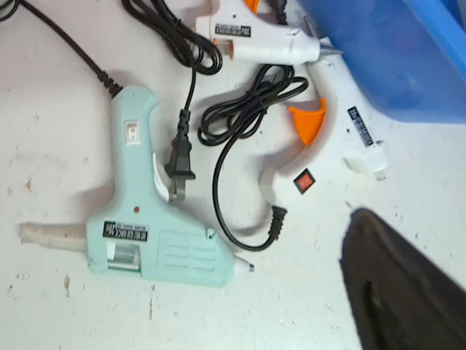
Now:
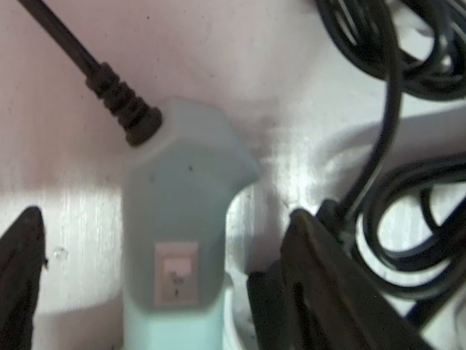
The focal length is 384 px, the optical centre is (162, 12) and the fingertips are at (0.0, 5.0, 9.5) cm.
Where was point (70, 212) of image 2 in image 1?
[89, 141]
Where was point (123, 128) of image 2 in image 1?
[109, 92]
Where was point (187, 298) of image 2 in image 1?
[136, 139]
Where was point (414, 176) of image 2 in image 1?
[219, 110]
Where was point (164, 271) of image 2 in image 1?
[127, 130]
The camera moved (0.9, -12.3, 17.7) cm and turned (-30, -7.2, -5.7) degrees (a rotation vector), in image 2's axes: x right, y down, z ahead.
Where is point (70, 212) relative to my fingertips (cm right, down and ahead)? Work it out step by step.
Match in image 1: (89, 141)
Lens distortion: small
With the camera's turn undone = (89, 141) rotated by (30, 7.2, 5.7) degrees = (139, -71)
Parallax in y = -71 - 212 = -283 px
Pixels from centre = -71 - 12 = -83 px
Depth = (focal length · move down - pixels from centre · move ahead) / parallax = (384 · (-12.3) - (-83) · 17.7) / (-283) = (-4723.2 - (-1469.1)) / (-283) = -3254.1 / (-283) = 11.5 cm
Right of the camera ≈ -2.8 cm
Down from the camera ≈ 5.6 cm
From the fingertips = (right, down, depth) - fingertips = (-2.8, 5.6, 11.5) - (0.0, 5.0, 9.5) = (-2.8, 0.6, 2.0) cm
Between the fingers? no
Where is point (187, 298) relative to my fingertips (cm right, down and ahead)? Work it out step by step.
Match in image 1: (136, 139)
Lens distortion: small
With the camera's turn undone = (136, 139) rotated by (30, 7.2, 5.7) degrees = (183, -68)
Parallax in y = -68 - 298 = -366 px
Pixels from centre = -68 - 12 = -80 px
Depth = (focal length · move down - pixels from centre · move ahead) / parallax = (384 · (-12.3) - (-80) · 17.7) / (-366) = (-4723.2 - (-1416)) / (-366) = -3307.2 / (-366) = 9.0 cm
Right of the camera ≈ 0.6 cm
Down from the camera ≈ 6.3 cm
From the fingertips = (right, down, depth) - fingertips = (0.6, 6.3, 9.0) - (0.0, 5.0, 9.5) = (0.6, 1.3, -0.5) cm
Between the fingers? yes
